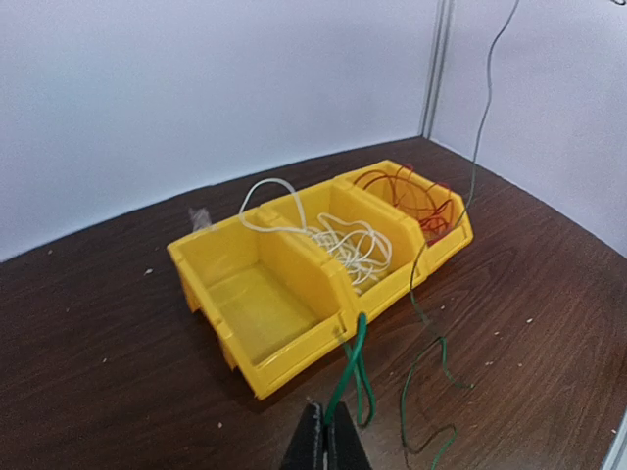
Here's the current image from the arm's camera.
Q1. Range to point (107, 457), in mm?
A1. 213

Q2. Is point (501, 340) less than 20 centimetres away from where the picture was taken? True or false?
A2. false

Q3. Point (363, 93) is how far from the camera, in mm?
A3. 710

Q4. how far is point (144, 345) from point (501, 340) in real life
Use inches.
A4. 16.0

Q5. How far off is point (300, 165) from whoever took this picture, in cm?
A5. 65.8

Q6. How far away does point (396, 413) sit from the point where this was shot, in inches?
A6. 10.9

